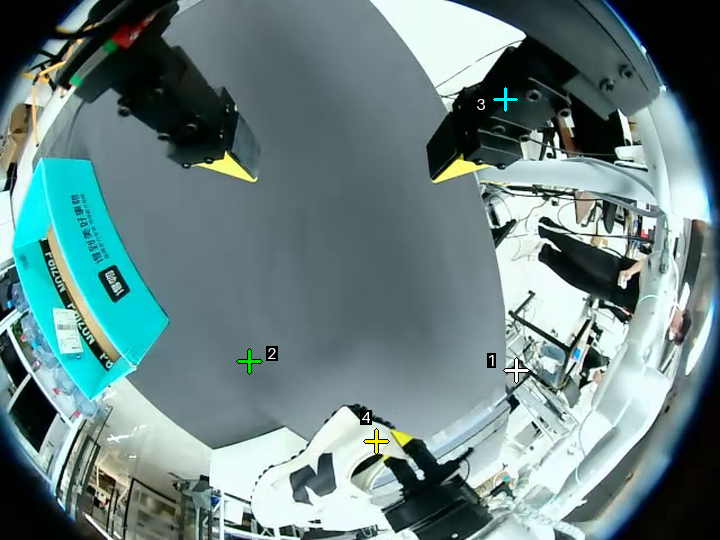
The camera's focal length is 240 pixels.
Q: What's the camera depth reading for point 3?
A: roughly 0.043 m
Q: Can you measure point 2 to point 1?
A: roughly 1.991 m
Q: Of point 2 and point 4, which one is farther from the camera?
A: point 2
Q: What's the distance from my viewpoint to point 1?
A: roughly 1.388 m
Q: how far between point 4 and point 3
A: roughly 0.336 m
